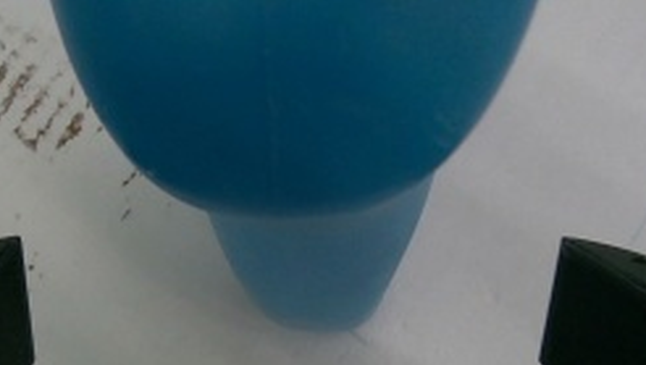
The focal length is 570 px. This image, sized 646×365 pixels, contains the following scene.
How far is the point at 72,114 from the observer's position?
22.1 centimetres

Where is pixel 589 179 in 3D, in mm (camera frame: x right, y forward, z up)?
(87, 206, 0)

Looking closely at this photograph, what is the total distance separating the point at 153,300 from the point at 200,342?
0.076 feet

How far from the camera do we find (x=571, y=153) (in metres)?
0.209

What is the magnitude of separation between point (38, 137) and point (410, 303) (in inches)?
6.17

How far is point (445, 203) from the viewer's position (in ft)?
0.672

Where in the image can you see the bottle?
(295, 82)

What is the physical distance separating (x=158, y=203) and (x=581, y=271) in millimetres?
152

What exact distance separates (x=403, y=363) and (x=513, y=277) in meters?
0.046

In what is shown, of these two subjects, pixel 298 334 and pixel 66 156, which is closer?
pixel 298 334

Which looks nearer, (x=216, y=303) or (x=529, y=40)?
(x=216, y=303)

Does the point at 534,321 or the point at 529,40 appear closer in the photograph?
the point at 534,321

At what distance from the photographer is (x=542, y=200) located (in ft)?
0.669

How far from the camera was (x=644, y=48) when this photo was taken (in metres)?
0.222

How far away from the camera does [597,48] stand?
222mm

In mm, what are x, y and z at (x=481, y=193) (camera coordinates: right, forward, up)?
(53, 206, -4)

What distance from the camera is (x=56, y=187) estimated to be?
0.690ft

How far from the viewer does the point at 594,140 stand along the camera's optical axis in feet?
0.691
